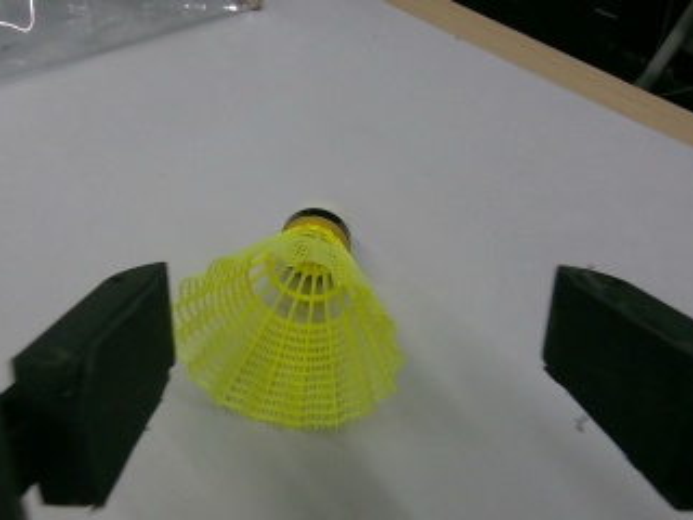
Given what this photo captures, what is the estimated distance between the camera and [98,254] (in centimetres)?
17.9

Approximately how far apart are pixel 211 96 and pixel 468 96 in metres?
0.150

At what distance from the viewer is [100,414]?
0.064 metres

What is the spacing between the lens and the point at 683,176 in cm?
25.4

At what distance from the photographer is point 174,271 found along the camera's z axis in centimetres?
17.9

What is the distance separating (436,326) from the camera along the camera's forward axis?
179 mm

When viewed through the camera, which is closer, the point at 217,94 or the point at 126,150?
the point at 126,150

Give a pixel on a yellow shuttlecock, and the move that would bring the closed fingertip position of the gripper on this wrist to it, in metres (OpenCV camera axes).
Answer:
[302, 326], offset (-0.017, 0.015, 0.051)

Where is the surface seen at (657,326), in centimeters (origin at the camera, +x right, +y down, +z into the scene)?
(4.7, 1.0, 7.3)

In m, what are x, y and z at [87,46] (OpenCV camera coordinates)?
(-0.156, -0.129, 0.272)

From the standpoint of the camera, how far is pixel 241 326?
0.521 ft

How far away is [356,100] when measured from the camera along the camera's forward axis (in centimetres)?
26.9

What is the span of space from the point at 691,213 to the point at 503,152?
0.302ft

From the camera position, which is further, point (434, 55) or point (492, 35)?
point (492, 35)

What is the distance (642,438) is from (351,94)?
0.777 ft

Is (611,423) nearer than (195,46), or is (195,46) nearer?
(611,423)

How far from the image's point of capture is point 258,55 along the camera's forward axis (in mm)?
289

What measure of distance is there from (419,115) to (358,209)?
0.279 feet
